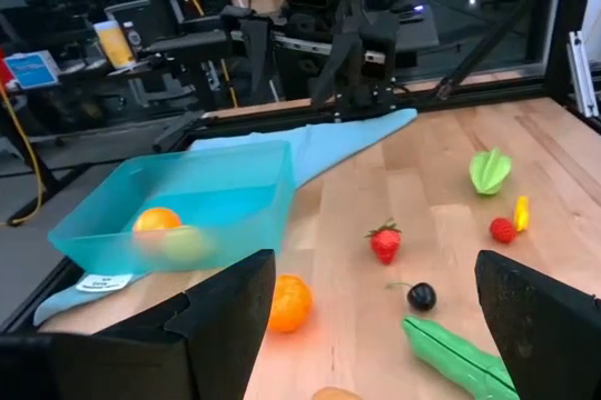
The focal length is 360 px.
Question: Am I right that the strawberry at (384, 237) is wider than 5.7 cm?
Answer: No.

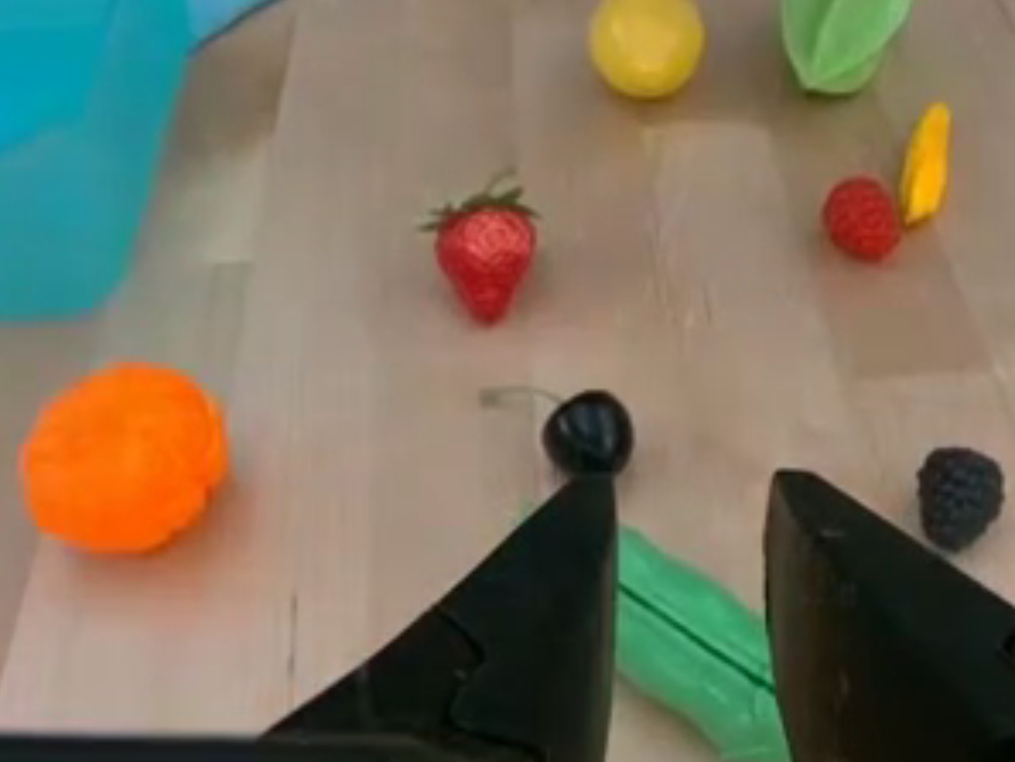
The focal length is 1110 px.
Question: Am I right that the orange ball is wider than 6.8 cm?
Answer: No.

